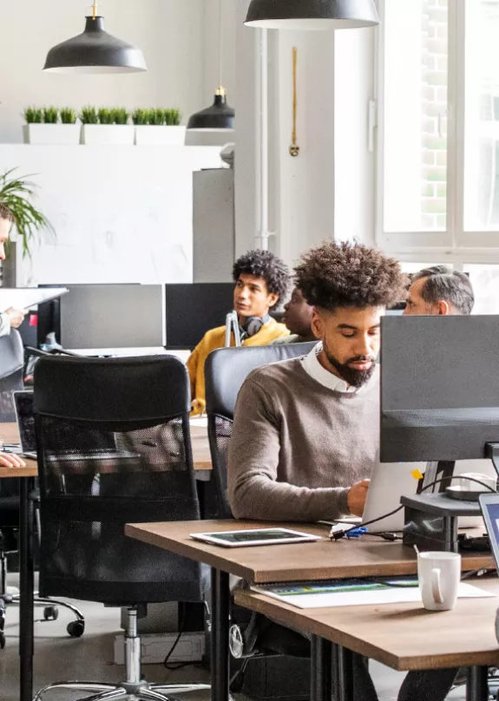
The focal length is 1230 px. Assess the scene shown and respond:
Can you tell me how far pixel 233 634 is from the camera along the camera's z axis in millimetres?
2578

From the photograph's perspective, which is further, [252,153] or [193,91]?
[193,91]

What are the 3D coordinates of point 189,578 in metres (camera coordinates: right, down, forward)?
(-0.16, 0.60, 3.22)

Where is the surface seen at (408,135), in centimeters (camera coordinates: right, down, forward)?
(70, -94, 539)

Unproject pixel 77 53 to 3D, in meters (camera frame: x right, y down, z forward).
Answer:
(-0.86, -1.48, 6.12)

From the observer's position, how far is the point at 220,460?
3.20 metres

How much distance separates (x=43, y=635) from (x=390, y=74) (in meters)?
2.85

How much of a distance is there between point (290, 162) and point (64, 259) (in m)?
4.50

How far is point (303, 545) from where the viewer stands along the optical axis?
7.41ft

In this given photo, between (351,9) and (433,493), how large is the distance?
2246 mm

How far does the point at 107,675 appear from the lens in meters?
3.87

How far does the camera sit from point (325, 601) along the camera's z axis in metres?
1.92

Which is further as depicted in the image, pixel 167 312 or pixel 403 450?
pixel 167 312

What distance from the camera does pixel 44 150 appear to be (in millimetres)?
9820

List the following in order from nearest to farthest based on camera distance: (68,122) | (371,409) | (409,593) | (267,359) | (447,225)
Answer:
1. (409,593)
2. (371,409)
3. (267,359)
4. (447,225)
5. (68,122)

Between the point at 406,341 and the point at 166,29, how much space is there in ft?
32.7

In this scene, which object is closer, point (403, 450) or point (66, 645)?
point (403, 450)

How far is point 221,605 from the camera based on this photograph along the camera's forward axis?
92.8 inches

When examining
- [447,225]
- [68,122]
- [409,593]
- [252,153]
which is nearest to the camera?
[409,593]

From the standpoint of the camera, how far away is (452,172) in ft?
16.2

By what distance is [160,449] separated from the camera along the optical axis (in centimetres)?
320

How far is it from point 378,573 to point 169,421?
1179 mm
